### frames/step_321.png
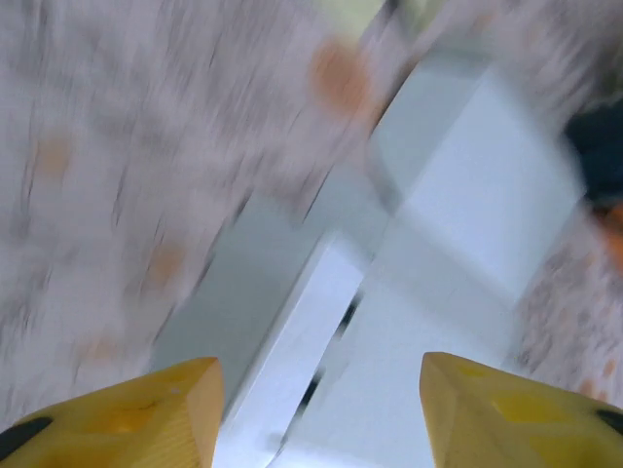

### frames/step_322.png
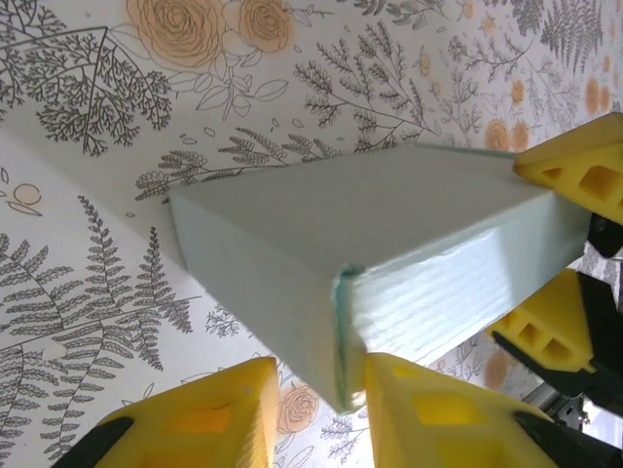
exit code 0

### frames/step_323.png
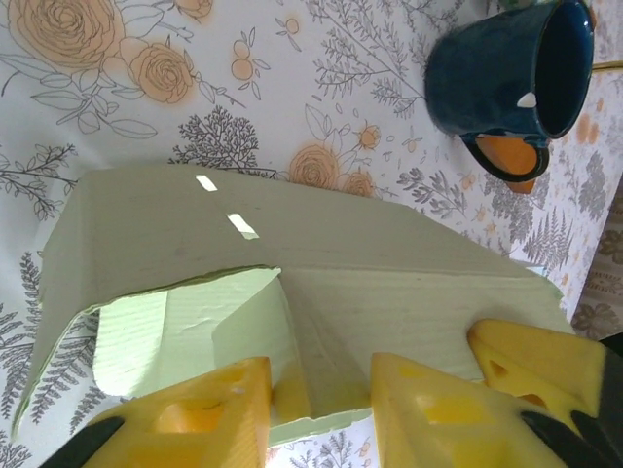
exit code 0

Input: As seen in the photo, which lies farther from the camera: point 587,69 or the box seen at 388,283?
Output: point 587,69
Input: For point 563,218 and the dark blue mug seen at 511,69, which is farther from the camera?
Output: point 563,218
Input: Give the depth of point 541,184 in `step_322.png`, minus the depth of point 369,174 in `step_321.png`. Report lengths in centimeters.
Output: -8.1 cm
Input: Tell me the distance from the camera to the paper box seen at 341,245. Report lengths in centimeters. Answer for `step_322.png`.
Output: 10.0 cm
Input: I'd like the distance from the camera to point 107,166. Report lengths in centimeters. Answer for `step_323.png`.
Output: 17.7 cm
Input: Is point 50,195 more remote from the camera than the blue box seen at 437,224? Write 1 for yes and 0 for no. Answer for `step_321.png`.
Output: 0
